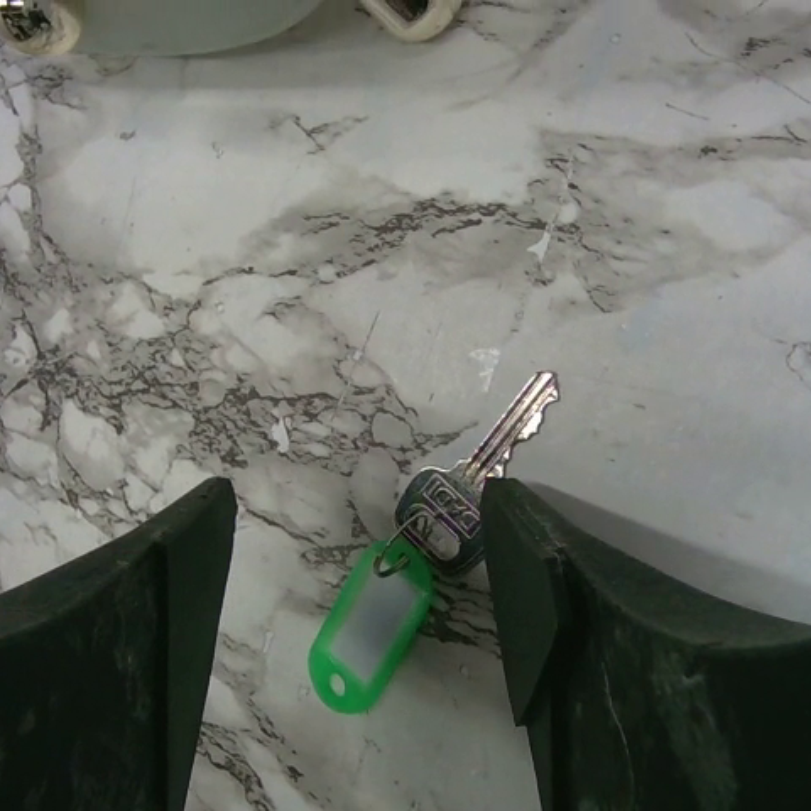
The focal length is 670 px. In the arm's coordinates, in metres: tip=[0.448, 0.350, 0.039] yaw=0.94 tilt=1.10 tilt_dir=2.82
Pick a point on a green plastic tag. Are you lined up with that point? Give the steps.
Green plastic tag: pixel (360, 646)
Going straight down, the gripper lands at: (401, 491)
Error right in the image: about -0.009 m
Error up in the image: about -0.038 m
Image right, in the arm's axes = (cos(yaw), sin(yaw)) = (cos(0.94), sin(0.94)) = (0.590, 0.808)
Image up, in the arm's axes = (-sin(yaw), cos(yaw)) = (-0.808, 0.590)
Move = error right * image right + error up * image up = -0.009 * (0.590, 0.808) + (-0.038) * (-0.808, 0.590) = (0.025, -0.030) m
Target = tip + move = (0.448, 0.350) + (0.025, -0.030) = (0.473, 0.320) m
Length of the move = sqrt(0.025^2 + (-0.030)^2) = 0.039 m
Lined up (within 0.02 m)? 0.039 >= 0.02, so no
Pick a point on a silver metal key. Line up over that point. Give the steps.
Silver metal key: pixel (436, 511)
Going straight down, the gripper lands at: (401, 491)
Error right in the image: about 0.010 m
Error up in the image: about -0.005 m
Image right, in the arm's axes = (cos(yaw), sin(yaw)) = (cos(0.94), sin(0.94)) = (0.590, 0.808)
Image up, in the arm's axes = (-sin(yaw), cos(yaw)) = (-0.808, 0.590)
Move = error right * image right + error up * image up = 0.010 * (0.590, 0.808) + (-0.005) * (-0.808, 0.590) = (0.010, 0.005) m
Target = tip + move = (0.448, 0.350) + (0.010, 0.005) = (0.458, 0.355) m
Length of the move = sqrt(0.010^2 + 0.005^2) = 0.011 m
Already lined up (within 0.02 m)? 0.011 < 0.02, so yes
